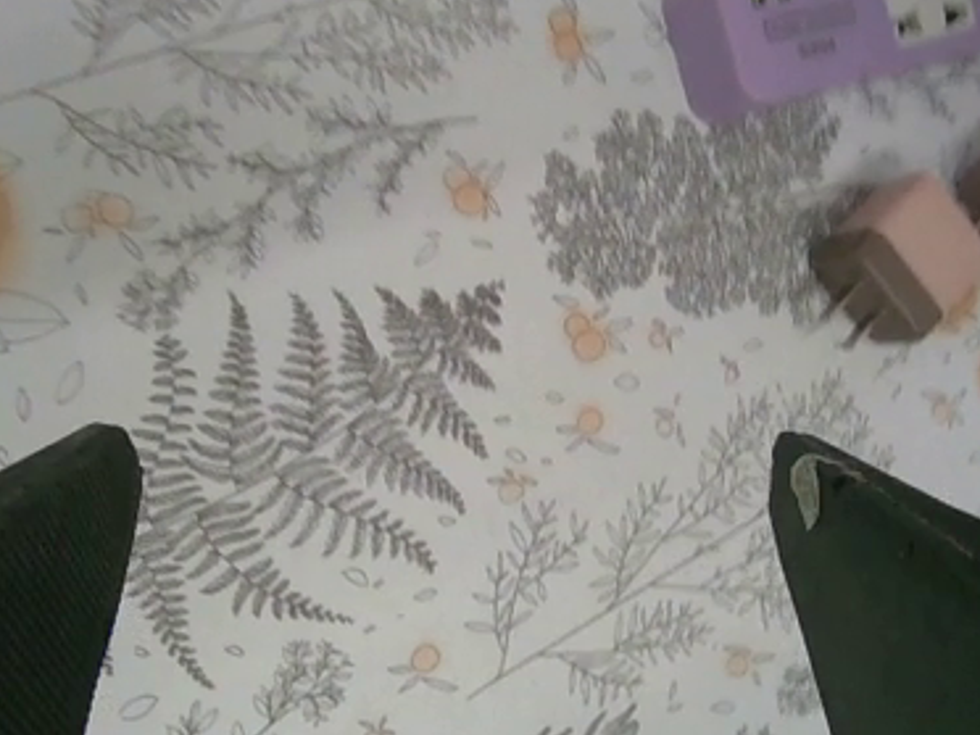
<question>Project the fingertip-to-power strip at (781, 22) vector onto the approach axis: how long is it in m? No need to be exact.</question>
<answer>around 0.20 m</answer>
<question>How far should you strafe to line up with the power strip at (781, 22) in m? No need to be exact.</question>
<answer>0.10 m right</answer>
